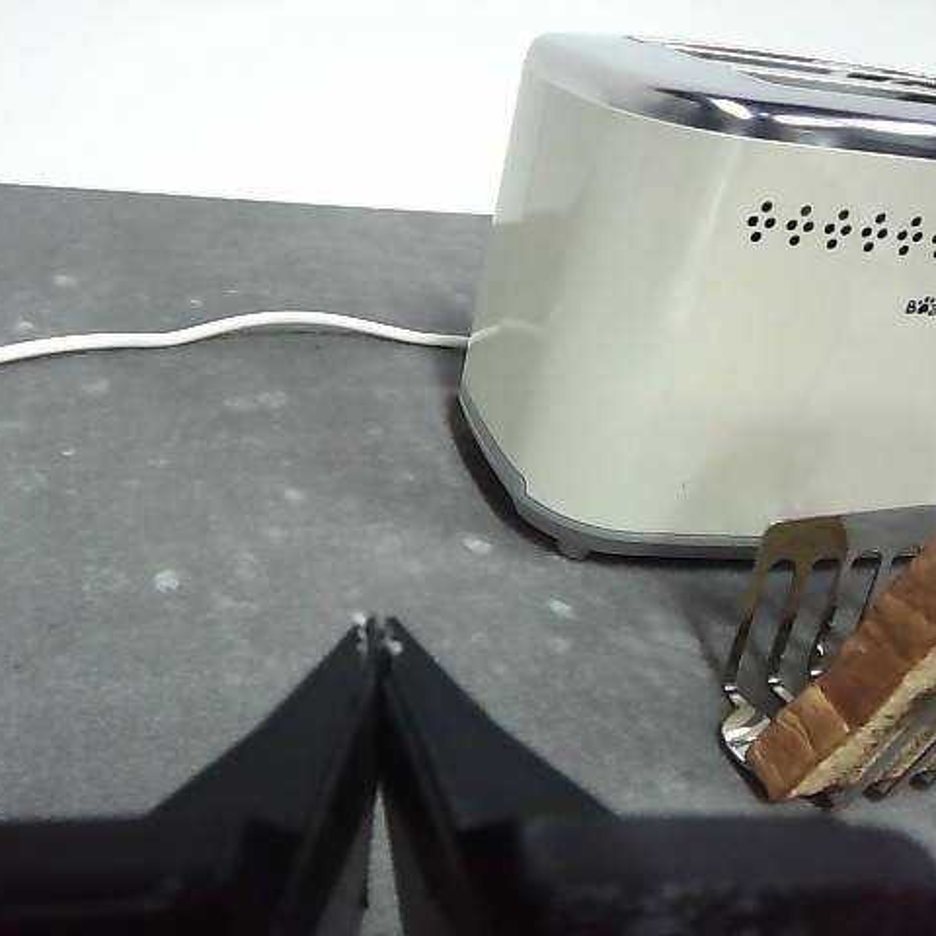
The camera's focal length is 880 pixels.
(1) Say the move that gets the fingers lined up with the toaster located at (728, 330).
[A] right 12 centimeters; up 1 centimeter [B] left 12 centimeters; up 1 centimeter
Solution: A
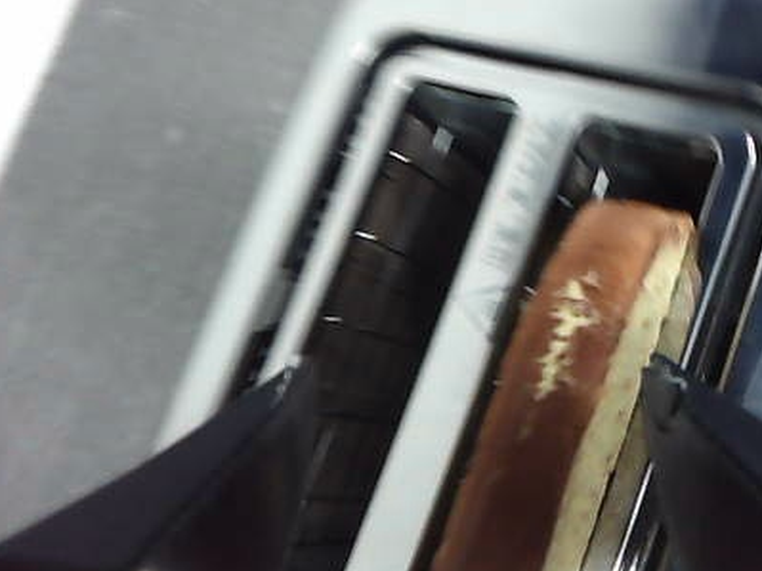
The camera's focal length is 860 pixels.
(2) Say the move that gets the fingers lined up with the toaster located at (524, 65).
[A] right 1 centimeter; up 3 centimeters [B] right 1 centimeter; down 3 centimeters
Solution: A
